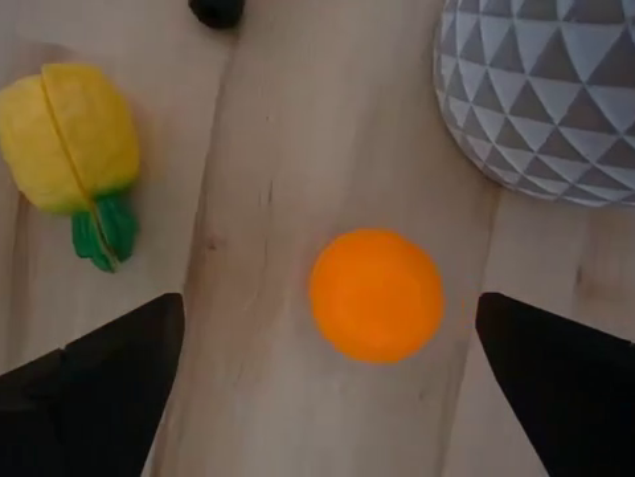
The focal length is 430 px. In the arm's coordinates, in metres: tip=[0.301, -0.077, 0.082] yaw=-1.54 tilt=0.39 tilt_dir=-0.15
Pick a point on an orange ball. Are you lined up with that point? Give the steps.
Orange ball: at (379, 294)
Spot straight below the gripper: (309, 296)
Error right in the picture ≈ 0.024 m
Error up in the picture ≈ 0.001 m
Picture right, in the arm's axes = (cos(yaw), sin(yaw)) = (cos(-1.54), sin(-1.54)) = (0.031, -1.000)
Picture up, in the arm's axes = (-sin(yaw), cos(yaw)) = (1.000, 0.031)
Move = error right · picture right + error up · picture up = 0.024 · (0.031, -1.000) + 0.001 · (1.000, 0.031) = (0.002, -0.024) m
New position = tip + move = (0.301, -0.077) + (0.002, -0.024) = (0.303, -0.101) m
Length of the move = √(0.002² + (-0.024)²) = 0.024 m
Lined up (within 0.02 m)? 0.024 ≥ 0.02, so no
